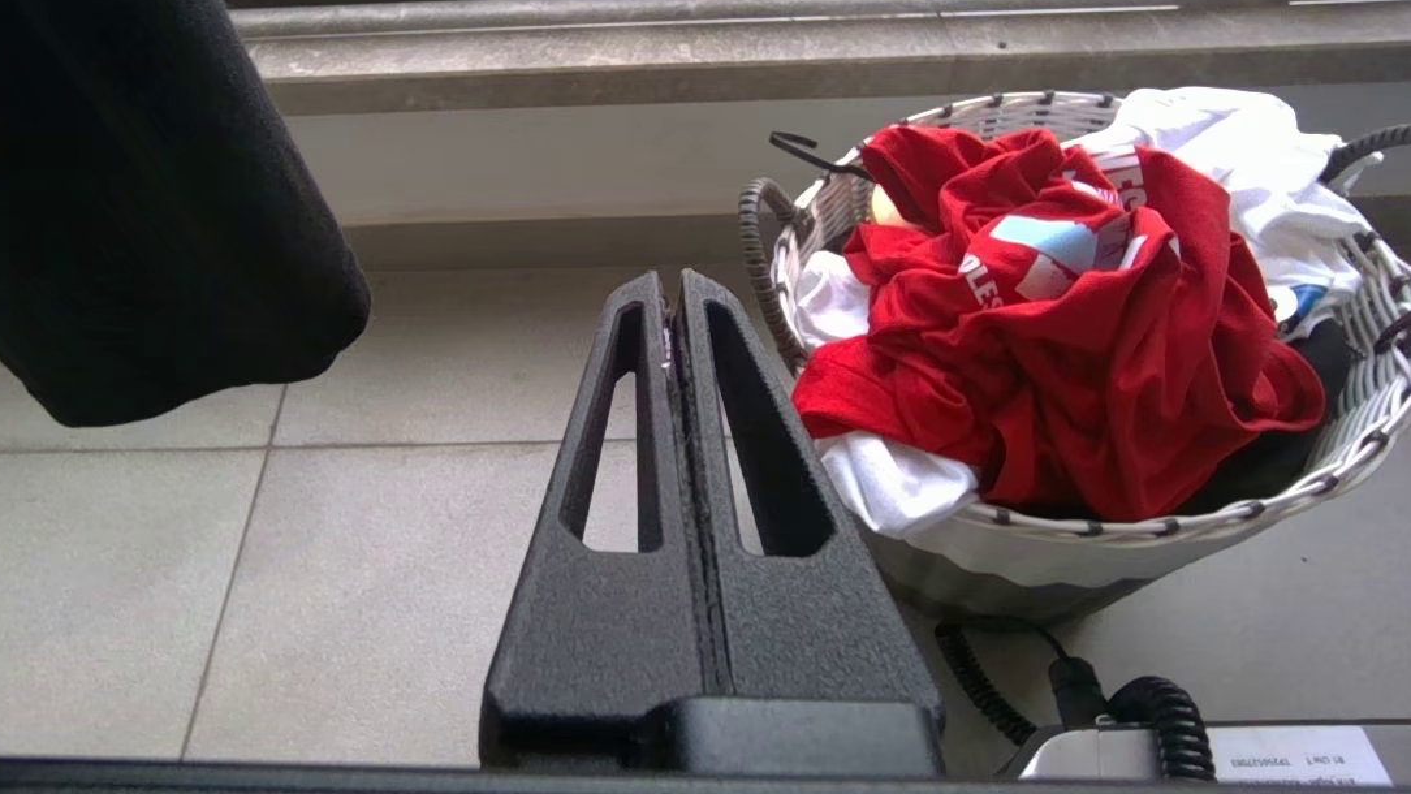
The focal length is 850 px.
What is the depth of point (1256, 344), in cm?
43.6
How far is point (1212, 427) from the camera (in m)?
0.429
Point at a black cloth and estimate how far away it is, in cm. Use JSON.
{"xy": [1260, 470], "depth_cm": 45.6}
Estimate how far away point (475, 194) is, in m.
0.914
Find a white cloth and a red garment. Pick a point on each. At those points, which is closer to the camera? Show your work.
White cloth: at (1220, 128), depth ≈ 56.2 cm
Red garment: at (1069, 359), depth ≈ 41.7 cm
Depths: 41.7 < 56.2
Answer: red garment
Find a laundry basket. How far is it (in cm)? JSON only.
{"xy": [1000, 561], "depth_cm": 48.8}
